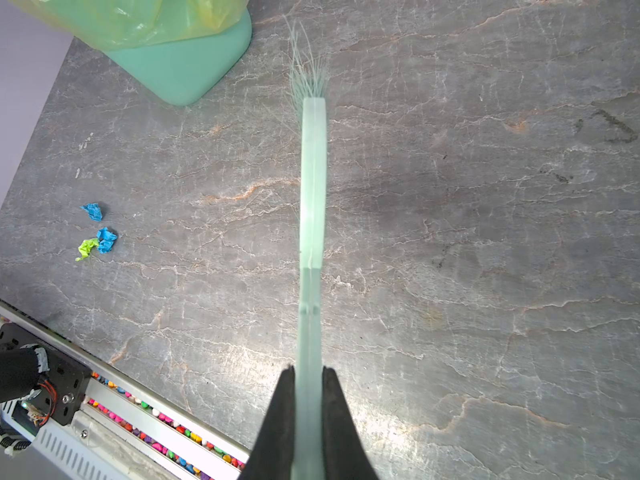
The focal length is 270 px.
Based on this photo, what's the distance between pixel (354, 291) and pixel (425, 294) (millimeters)? Answer: 73
distance camera pixel (425, 294)
Use millimeters. Answer: 290
Does the gap between the lens and pixel (415, 34) exceed 500 millimetres? Answer: no
Say the depth of pixel (354, 291). Use millimeters. Answer: 306
What's the 3D distance pixel (255, 59) to pixel (360, 289) (millimeters)? Answer: 349
Is pixel (255, 59) nearer than 300 millimetres to the camera or not? Answer: no
What's the camera's distance to pixel (309, 412) (millimeters)? Answer: 77
